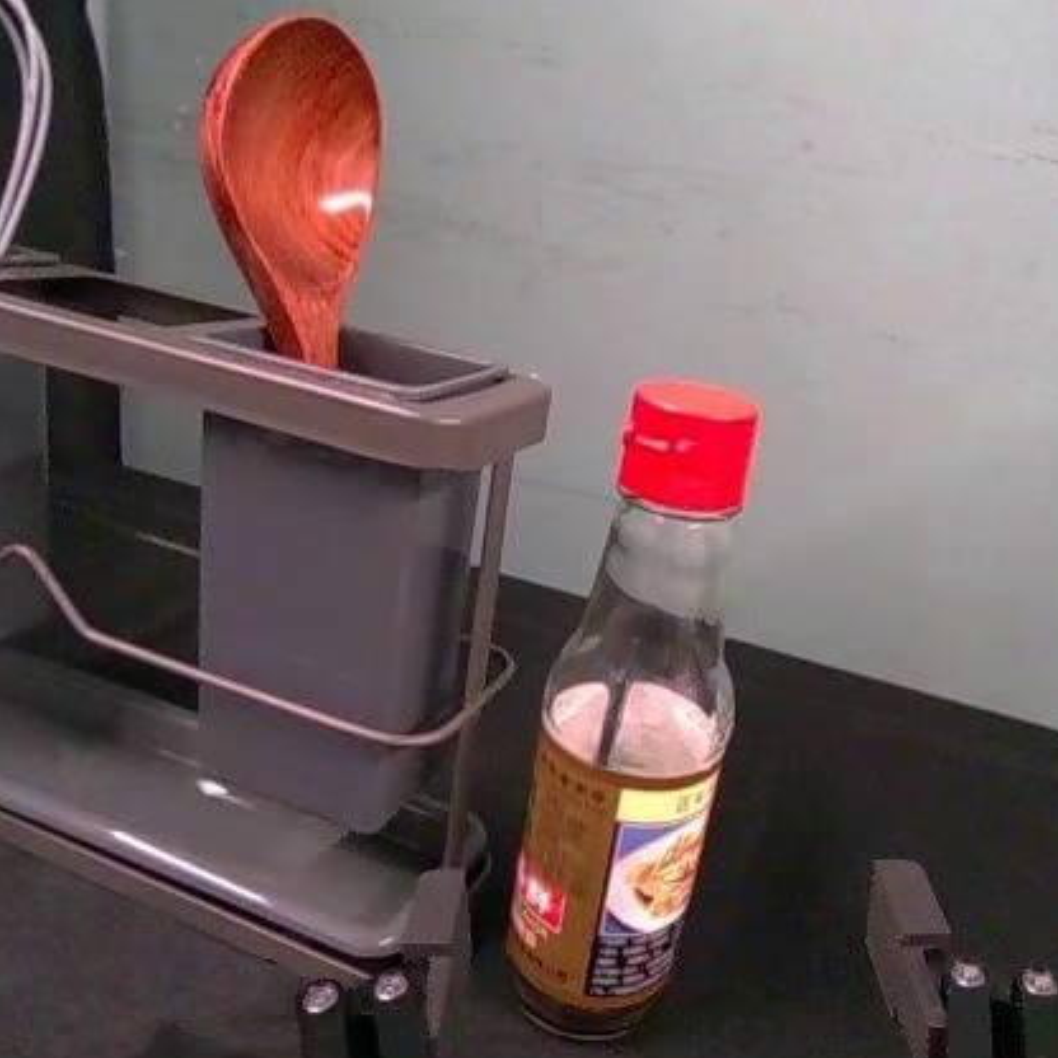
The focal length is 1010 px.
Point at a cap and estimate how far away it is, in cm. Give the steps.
Pixel: (690, 431)
Edge pixels: (624, 434), (751, 458)
Size in pixels = √((751 − 624)² + (458 − 434)²) = 129 px
Real size ≈ 2.8 cm
Distance = focal length × real size ÷ size in pixels = 1010 × 2.8 ÷ 129 = 21.9 cm
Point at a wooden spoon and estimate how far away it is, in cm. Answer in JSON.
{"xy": [293, 113], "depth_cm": 25.3}
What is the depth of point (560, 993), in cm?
25.6
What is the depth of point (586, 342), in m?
0.800
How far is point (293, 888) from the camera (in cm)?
27.8
